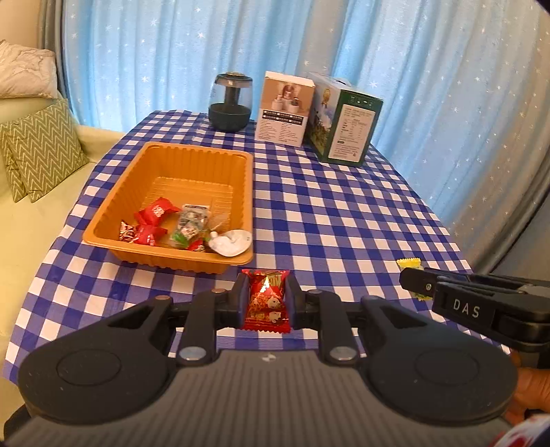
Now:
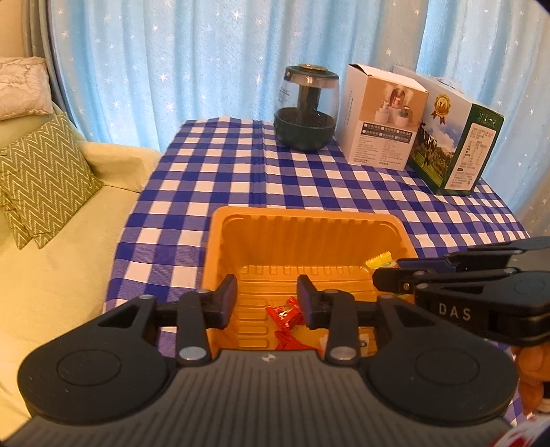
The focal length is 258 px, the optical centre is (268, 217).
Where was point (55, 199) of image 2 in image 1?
[51, 165]
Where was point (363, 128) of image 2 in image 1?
[264, 114]
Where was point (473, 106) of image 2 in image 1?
[342, 91]
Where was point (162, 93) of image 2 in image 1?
[143, 91]
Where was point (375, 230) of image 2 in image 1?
[235, 160]
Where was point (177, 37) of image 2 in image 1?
[158, 49]
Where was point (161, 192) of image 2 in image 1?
[126, 145]
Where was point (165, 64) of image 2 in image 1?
[147, 69]
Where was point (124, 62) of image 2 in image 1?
[117, 64]
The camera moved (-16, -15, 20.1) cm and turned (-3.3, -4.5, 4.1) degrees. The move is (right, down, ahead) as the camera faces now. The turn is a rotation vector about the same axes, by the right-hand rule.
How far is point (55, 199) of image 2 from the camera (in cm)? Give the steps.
Match in image 1: (51, 165)
Lens distortion: too large to triangulate
Estimated depth: about 68.2 cm
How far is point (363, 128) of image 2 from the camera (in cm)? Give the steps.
Match in image 1: (264, 114)
Lens distortion: too large to triangulate
Estimated depth: about 43.6 cm
